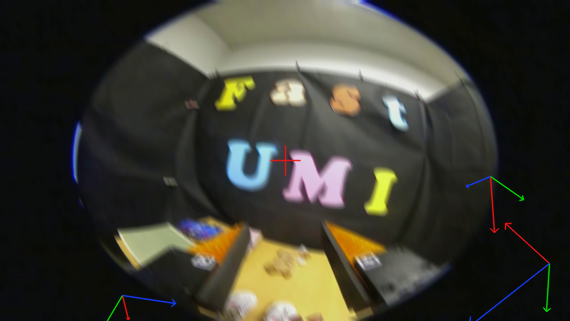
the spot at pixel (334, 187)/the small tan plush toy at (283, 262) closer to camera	The small tan plush toy at (283, 262)
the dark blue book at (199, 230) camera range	59.0 cm
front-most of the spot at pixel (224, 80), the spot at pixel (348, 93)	The spot at pixel (348, 93)
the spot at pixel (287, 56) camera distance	95.7 cm
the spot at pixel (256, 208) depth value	86.1 cm
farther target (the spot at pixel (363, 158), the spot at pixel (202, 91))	The spot at pixel (202, 91)
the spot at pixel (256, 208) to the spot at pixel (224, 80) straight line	127.5 cm
